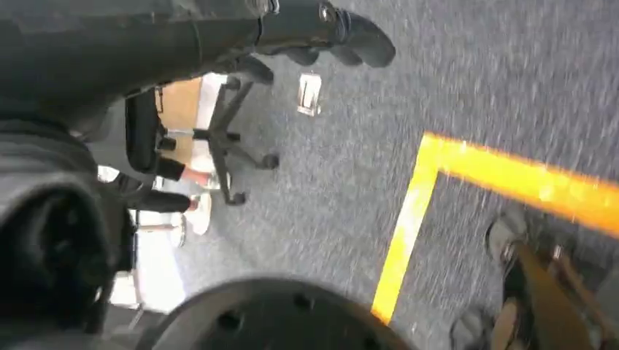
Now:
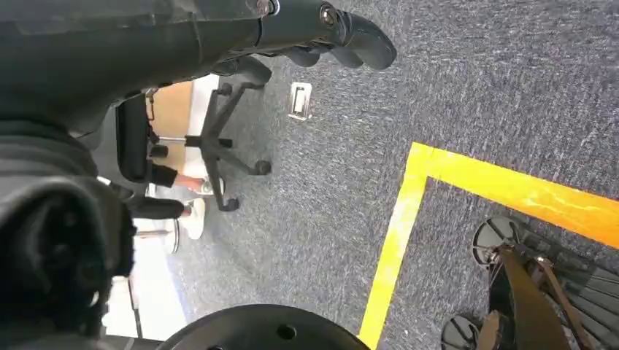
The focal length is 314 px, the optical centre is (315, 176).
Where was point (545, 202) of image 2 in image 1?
[561, 197]
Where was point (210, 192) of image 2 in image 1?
[217, 187]
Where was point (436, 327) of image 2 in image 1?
[444, 324]
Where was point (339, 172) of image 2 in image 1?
[347, 166]
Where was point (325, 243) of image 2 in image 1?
[332, 238]
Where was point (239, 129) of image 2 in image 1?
[246, 123]
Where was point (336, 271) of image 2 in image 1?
[343, 266]
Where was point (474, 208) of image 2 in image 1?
[485, 204]
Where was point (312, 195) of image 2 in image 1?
[319, 190]
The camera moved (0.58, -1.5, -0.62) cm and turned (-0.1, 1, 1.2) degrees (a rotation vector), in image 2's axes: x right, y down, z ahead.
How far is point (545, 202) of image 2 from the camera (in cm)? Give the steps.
Match in image 1: (561, 197)
Lens distortion: small
With the camera's turn undone = (561, 197) rotated by (0.1, -1, -1.2) degrees = (553, 191)
Parallax in y = 191 − 202 = -11 px
Pixels from centre = 191 − 176 = 15 px
Depth = (focal length × move down − pixels from centre × move ahead) / parallax = (314 × (-1.5) − 15 × (-0.62)) / (-11) = (-471 − (-9.3)) / (-11) = -461.7 / (-11) = 42.0 cm
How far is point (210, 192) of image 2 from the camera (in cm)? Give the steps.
Match in image 1: (217, 187)
Lens distortion: small
With the camera's turn undone = (217, 187) rotated by (0.1, -1, -1.2) degrees = (211, 189)
Parallax in y = 189 − 192 = -3 px, too small to triangulate
Depth by eye ≈ 124.7 cm
